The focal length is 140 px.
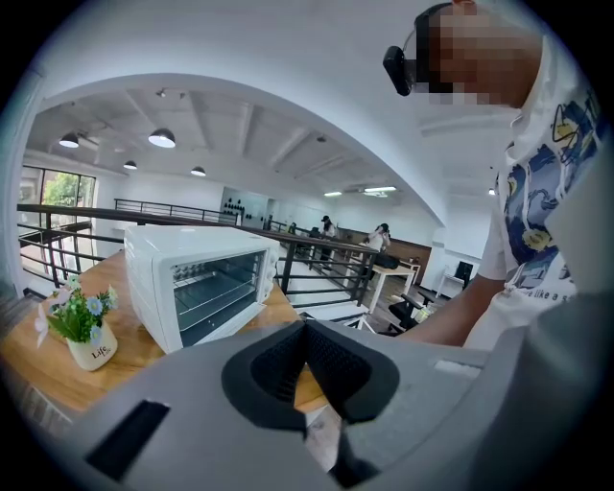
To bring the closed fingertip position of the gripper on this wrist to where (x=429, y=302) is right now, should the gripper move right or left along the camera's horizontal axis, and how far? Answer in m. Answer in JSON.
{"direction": "right", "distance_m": 1.683}

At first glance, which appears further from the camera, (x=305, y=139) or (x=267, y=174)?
(x=267, y=174)

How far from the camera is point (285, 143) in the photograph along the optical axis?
378.7 cm

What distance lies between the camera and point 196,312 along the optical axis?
10.32 inches

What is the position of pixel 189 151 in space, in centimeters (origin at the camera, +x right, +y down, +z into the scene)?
(-419.4, -339.1, 376.2)

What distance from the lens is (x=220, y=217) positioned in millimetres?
5572

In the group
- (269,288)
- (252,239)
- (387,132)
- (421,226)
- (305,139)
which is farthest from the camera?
(421,226)

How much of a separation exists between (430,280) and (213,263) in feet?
19.18

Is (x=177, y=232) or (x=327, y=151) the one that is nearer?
(x=177, y=232)

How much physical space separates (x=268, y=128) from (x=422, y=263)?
250.48 inches

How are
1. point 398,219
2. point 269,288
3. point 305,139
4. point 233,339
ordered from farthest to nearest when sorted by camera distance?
point 398,219 > point 305,139 > point 269,288 > point 233,339

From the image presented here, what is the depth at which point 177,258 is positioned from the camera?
0.612ft

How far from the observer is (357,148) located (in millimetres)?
1564

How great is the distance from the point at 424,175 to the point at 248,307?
3621mm

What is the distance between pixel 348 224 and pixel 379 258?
3.58 meters

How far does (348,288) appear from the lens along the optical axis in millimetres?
2187

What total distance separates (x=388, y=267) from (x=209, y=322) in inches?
101.48

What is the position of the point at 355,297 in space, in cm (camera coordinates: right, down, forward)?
(80.6, 87.0, 227.4)

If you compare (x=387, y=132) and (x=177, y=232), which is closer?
(x=177, y=232)

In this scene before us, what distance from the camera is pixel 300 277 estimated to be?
1566mm

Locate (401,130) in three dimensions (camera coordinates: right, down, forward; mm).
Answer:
(1583, -1933, 1790)

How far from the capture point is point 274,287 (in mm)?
767

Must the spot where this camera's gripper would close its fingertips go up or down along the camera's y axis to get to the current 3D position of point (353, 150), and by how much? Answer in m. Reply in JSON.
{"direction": "up", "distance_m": 1.295}

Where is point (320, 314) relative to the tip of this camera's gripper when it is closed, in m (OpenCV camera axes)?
(0.174, 0.849, 1.690)

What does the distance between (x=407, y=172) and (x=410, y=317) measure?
87.09 inches

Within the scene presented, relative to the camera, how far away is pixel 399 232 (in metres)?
4.76

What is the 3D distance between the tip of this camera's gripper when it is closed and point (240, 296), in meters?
0.40
